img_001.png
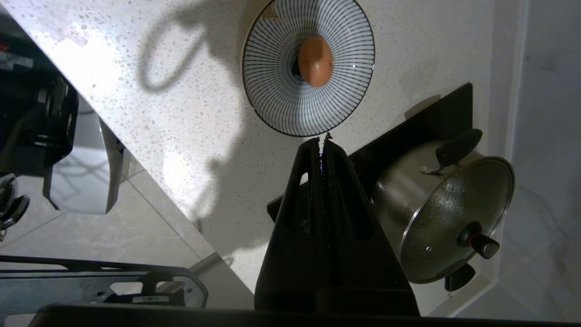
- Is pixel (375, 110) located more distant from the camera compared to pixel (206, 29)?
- Yep
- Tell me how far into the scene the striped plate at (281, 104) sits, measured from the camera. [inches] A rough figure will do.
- ~14 inches
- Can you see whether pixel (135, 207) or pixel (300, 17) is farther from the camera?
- Pixel (135, 207)
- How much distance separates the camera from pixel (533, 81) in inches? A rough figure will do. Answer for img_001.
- ~21 inches
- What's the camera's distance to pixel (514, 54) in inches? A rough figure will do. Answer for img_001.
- ~20 inches
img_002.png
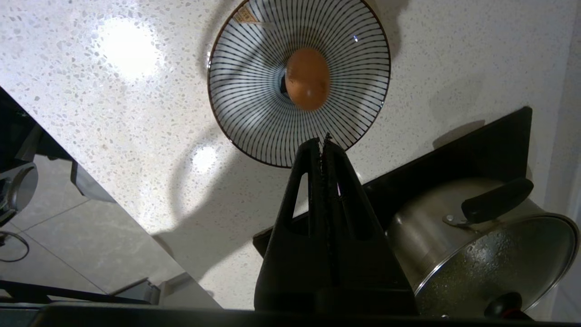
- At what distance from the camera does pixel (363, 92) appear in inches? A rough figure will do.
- ~13 inches
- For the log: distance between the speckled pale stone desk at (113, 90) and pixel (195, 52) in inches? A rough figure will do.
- ~3 inches
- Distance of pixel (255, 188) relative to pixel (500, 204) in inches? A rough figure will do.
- ~11 inches
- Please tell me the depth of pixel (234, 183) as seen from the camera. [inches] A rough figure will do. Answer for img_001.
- ~17 inches
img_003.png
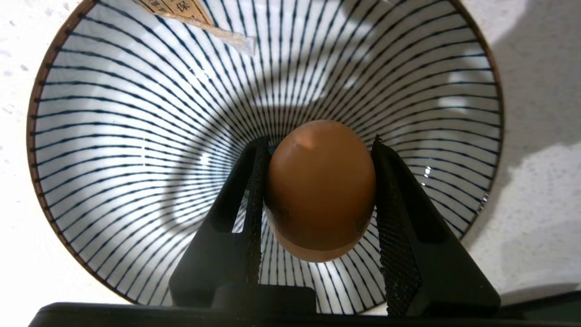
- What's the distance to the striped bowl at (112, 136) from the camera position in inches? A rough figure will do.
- ~5 inches
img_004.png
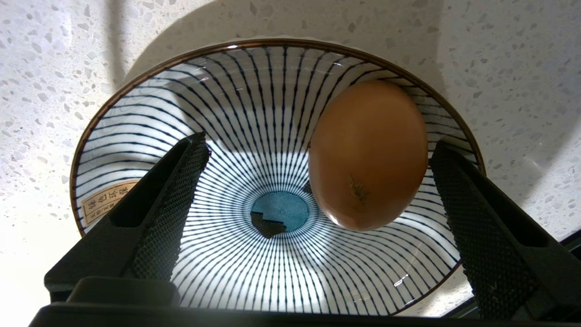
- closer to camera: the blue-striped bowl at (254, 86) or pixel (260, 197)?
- The blue-striped bowl at (254, 86)
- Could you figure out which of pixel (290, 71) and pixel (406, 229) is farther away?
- Pixel (406, 229)
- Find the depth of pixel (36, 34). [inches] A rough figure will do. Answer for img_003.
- ~4 inches
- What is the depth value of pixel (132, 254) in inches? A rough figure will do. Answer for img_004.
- ~3 inches
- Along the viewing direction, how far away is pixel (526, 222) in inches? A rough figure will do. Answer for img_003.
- ~8 inches
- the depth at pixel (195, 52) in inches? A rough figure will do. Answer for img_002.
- ~11 inches
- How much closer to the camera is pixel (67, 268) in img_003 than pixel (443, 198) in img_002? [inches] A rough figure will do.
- 9 inches
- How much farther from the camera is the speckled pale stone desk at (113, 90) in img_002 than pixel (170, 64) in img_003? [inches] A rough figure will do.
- 6 inches
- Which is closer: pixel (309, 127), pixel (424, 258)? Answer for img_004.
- Pixel (309, 127)
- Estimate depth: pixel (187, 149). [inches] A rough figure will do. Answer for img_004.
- ~5 inches
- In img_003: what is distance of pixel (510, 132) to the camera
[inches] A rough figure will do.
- ~6 inches
